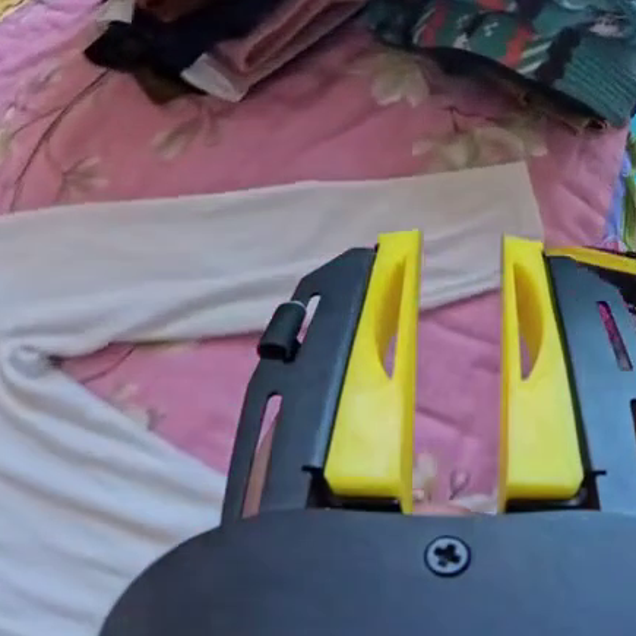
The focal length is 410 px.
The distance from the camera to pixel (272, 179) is 37 centimetres.
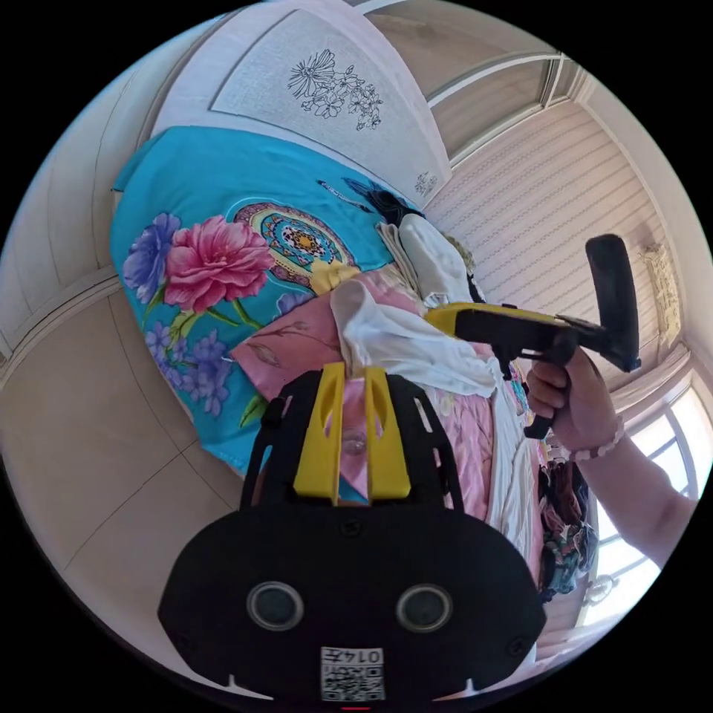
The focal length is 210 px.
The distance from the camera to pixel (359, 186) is 62 centimetres.
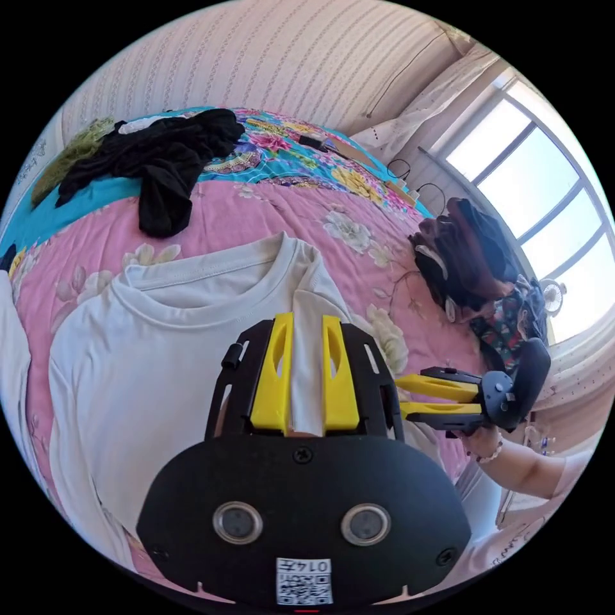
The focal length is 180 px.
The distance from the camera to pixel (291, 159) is 44 centimetres.
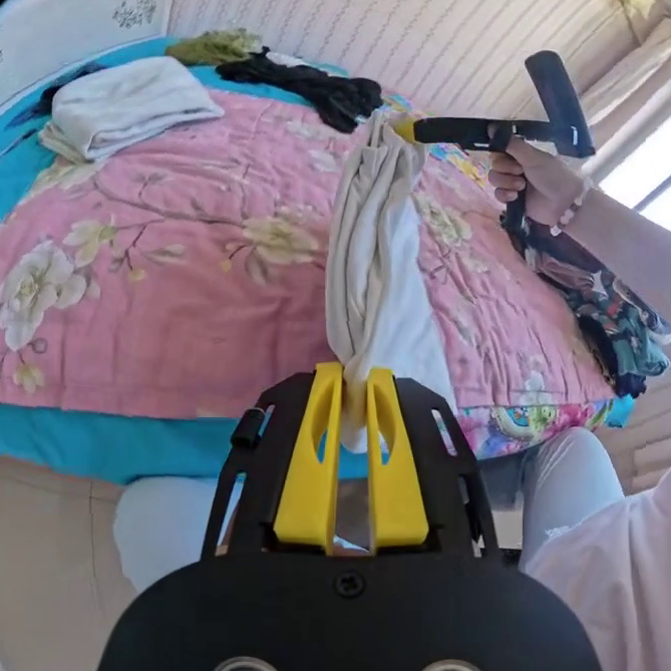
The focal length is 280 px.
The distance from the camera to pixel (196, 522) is 20 centimetres.
